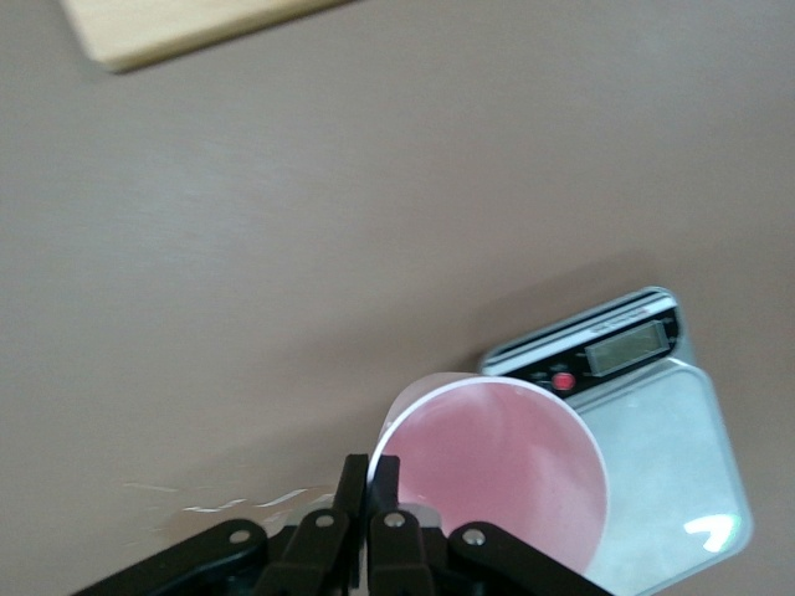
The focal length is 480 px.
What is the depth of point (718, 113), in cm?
33.0
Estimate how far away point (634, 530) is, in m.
0.325
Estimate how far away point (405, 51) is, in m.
0.298
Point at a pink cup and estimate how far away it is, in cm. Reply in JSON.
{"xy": [492, 450], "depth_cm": 21.9}
